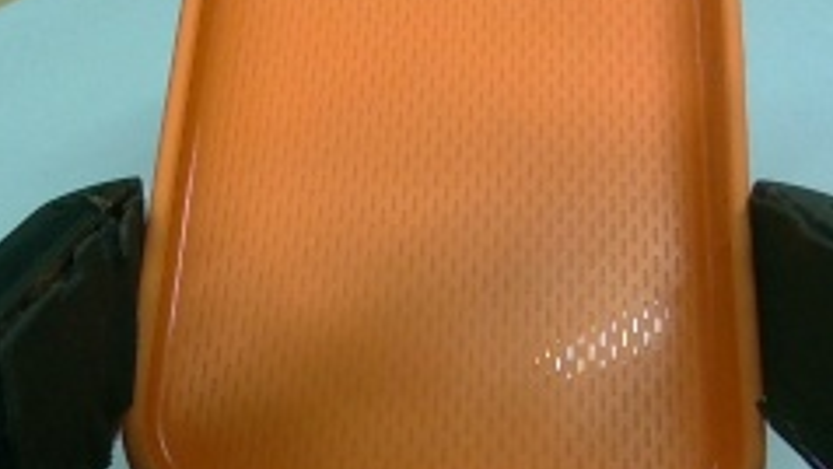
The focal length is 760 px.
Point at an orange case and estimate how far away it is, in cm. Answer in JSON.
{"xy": [449, 344], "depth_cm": 8.8}
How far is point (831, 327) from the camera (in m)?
0.070
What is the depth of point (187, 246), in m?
0.092
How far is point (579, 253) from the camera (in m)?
0.090
